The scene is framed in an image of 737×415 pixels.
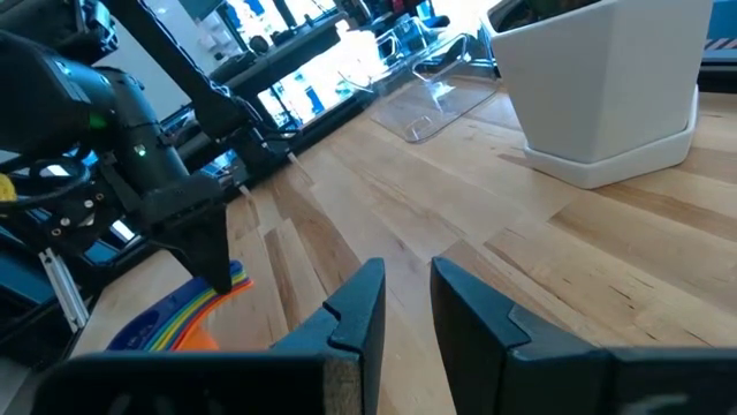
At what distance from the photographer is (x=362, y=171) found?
0.528 metres

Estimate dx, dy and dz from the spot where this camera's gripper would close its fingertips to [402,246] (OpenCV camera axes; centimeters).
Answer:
(1.4, 1.7, 24.6)

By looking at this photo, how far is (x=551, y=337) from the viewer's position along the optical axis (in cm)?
6.3

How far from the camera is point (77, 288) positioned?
0.644 metres

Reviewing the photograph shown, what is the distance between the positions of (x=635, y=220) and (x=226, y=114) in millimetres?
599

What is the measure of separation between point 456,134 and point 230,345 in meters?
0.354

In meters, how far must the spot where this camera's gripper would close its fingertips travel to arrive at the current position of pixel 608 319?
0.165

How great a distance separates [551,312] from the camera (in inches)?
9.12

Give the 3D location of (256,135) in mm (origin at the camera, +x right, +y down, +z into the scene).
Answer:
(-225, -137, 696)

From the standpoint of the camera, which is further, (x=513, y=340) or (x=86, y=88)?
(x=86, y=88)

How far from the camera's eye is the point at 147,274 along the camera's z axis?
61.8 centimetres

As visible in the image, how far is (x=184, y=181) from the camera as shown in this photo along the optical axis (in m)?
0.268

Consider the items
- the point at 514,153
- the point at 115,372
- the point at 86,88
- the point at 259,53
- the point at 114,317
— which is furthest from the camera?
the point at 259,53

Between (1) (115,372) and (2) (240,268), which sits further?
(2) (240,268)

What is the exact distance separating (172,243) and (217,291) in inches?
2.27

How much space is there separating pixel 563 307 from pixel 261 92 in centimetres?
102.9

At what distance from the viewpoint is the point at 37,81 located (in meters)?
0.224

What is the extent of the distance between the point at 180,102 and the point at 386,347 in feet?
10.627

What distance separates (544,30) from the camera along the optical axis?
22.6 cm

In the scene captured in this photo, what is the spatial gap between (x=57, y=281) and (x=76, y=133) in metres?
0.506

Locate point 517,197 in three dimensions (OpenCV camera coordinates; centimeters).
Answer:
(12.4, -1.0, 32.9)

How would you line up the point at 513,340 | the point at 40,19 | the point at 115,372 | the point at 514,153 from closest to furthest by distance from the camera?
1. the point at 115,372
2. the point at 513,340
3. the point at 40,19
4. the point at 514,153

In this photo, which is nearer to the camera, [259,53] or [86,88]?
[86,88]

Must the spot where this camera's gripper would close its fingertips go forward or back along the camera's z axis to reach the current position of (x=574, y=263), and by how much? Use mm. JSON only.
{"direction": "forward", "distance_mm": 141}

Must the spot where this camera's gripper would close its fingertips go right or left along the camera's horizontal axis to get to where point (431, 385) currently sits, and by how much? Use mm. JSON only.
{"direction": "right", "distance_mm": 24}

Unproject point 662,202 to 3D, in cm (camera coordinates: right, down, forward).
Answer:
(19.7, -0.5, 25.4)

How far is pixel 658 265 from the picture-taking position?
0.727ft
